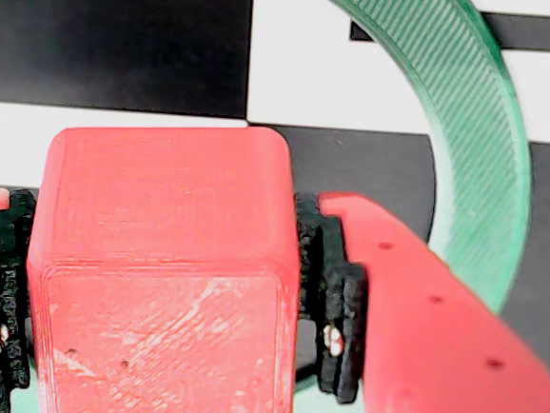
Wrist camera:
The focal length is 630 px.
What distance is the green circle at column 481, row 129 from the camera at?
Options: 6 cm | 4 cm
6 cm
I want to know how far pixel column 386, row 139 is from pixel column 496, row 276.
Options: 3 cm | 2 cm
2 cm
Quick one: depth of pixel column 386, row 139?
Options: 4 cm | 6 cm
6 cm
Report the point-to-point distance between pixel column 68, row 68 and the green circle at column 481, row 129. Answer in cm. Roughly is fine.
4 cm.
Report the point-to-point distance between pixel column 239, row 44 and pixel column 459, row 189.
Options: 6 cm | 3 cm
3 cm
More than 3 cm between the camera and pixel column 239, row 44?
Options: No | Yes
Yes
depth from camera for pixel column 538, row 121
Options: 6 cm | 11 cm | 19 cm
6 cm
